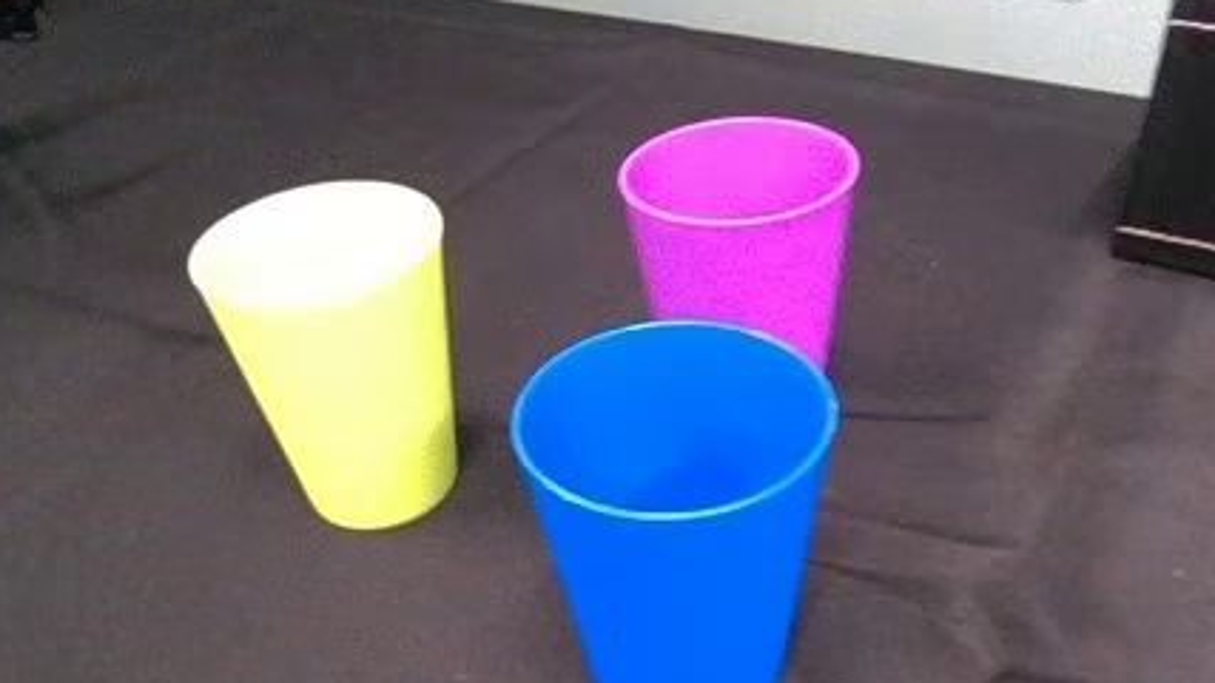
I'm curious how long the yellow-green cup at column 337, row 388 is.

95 mm

Say which is nearer to the lens: the purple cup at column 738, row 229 or the blue cup at column 678, row 527.

the blue cup

Exceeds 90 mm in width: the yellow-green cup at column 337, row 388? (Y/N)

N

